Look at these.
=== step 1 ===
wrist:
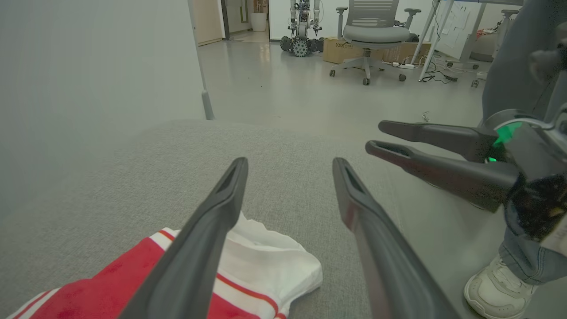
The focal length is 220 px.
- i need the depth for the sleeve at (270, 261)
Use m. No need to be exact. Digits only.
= 0.2
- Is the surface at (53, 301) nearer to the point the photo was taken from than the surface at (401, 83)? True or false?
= True.
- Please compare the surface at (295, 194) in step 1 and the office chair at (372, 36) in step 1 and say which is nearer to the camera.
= surface at (295, 194) in step 1
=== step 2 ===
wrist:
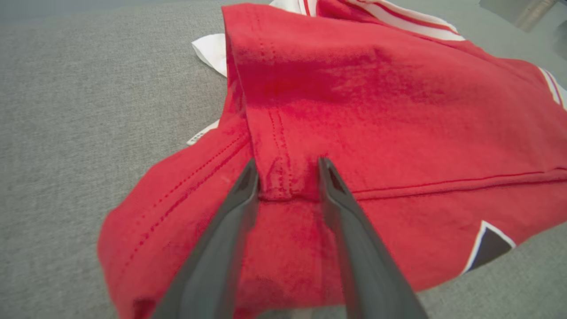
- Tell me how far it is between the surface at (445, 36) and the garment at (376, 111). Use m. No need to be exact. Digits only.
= 0.1
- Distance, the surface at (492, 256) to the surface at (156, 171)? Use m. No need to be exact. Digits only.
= 0.2
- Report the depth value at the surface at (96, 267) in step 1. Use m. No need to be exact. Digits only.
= 0.2
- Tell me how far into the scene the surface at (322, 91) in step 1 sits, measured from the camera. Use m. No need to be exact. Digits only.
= 1.8
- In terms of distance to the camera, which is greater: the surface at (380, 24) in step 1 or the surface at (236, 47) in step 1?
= surface at (236, 47) in step 1
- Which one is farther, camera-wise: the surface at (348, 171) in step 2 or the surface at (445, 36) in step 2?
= surface at (445, 36) in step 2
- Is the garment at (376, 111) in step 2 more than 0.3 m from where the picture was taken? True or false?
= False.
